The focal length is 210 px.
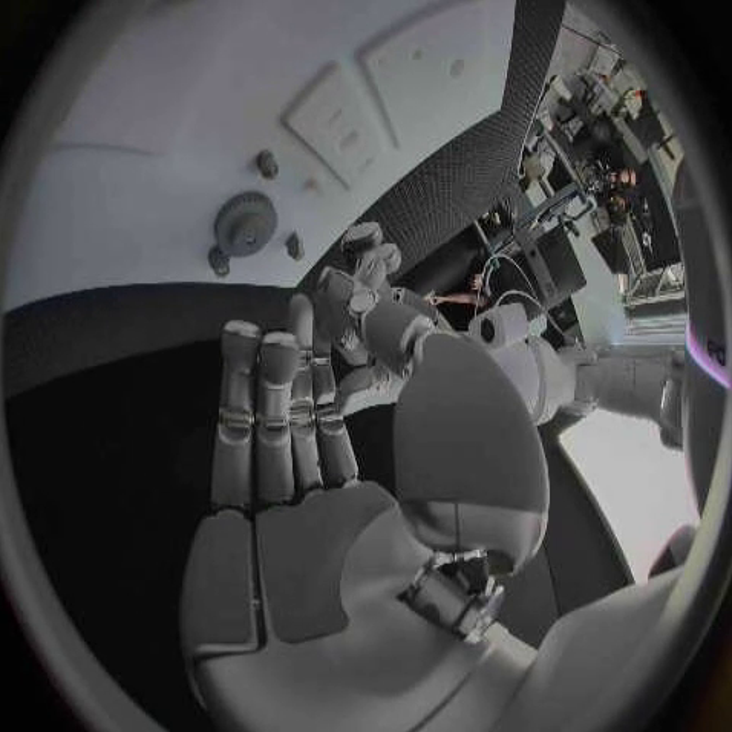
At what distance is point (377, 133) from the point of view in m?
0.15

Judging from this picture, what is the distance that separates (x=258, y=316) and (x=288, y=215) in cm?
20.0

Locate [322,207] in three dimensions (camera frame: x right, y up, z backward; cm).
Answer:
(-4.9, 14.6, -20.8)

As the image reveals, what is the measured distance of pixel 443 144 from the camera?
19.7cm

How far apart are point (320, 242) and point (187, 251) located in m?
0.17

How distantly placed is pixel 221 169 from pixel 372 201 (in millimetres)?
197

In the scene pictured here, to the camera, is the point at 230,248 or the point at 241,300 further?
the point at 241,300

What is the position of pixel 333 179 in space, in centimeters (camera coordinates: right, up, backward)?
(-3.3, 15.4, -18.0)

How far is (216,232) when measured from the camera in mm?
139

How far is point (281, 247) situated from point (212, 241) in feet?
0.29

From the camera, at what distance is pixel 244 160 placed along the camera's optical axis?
0.11 metres

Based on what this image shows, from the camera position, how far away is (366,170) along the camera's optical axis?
0.611 ft

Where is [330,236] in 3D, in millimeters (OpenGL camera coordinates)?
(-50, 147, -269)

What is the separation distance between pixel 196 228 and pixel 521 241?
1301 mm

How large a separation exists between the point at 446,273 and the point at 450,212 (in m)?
0.95

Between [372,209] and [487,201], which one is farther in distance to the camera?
[487,201]

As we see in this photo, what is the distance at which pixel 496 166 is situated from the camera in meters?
0.28

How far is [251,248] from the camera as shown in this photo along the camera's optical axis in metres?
0.17

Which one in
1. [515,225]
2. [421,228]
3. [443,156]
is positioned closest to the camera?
[443,156]

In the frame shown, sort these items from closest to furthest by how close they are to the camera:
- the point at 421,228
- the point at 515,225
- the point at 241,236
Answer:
the point at 241,236
the point at 421,228
the point at 515,225

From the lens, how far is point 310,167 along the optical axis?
151mm

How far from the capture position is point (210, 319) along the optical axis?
0.823 feet

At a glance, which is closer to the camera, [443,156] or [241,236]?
[241,236]
